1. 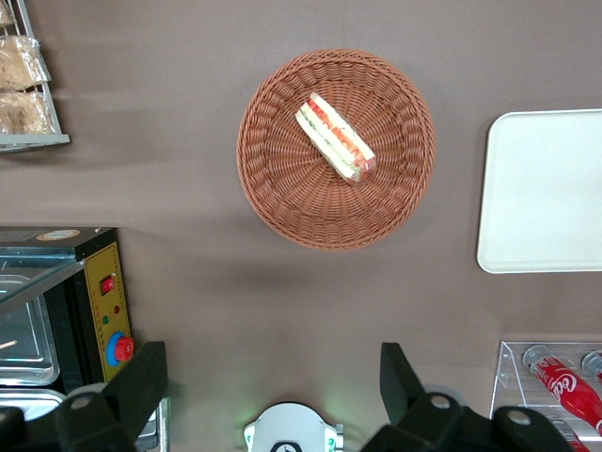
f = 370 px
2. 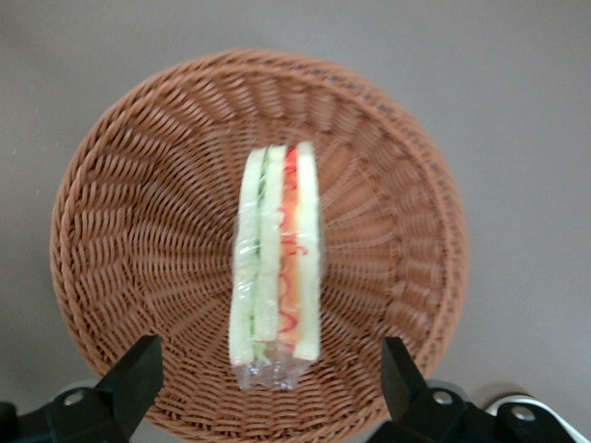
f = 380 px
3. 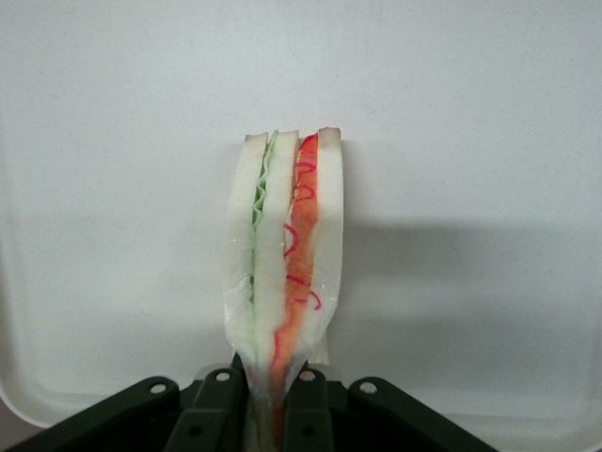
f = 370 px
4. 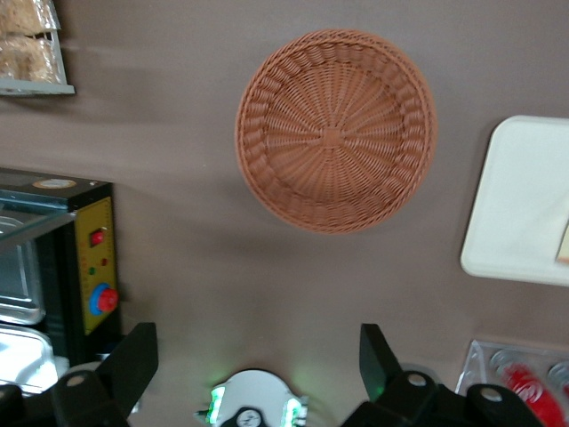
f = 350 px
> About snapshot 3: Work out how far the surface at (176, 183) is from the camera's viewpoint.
~0.209m.
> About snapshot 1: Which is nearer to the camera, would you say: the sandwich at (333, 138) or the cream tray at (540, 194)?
The sandwich.
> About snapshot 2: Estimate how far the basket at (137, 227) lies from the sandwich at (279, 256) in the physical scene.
~0.153m.
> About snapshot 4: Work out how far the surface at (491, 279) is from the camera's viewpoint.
~0.608m.
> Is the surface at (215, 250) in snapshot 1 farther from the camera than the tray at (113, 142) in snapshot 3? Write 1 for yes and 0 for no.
1
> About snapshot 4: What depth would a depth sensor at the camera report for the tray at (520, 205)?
~0.563m.
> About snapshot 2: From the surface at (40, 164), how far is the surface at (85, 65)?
~0.089m.
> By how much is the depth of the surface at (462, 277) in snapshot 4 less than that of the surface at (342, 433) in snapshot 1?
0.132m.
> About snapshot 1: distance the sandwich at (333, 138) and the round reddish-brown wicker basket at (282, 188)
~0.146m.
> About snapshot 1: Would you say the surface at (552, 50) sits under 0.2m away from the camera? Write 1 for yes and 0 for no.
0
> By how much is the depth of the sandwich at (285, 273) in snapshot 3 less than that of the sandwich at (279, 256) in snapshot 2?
0.077m.
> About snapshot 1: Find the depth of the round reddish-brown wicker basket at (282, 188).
~0.601m.
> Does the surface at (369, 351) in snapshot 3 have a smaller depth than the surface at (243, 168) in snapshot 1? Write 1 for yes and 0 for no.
1
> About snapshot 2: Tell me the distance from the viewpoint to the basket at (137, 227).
~0.306m.
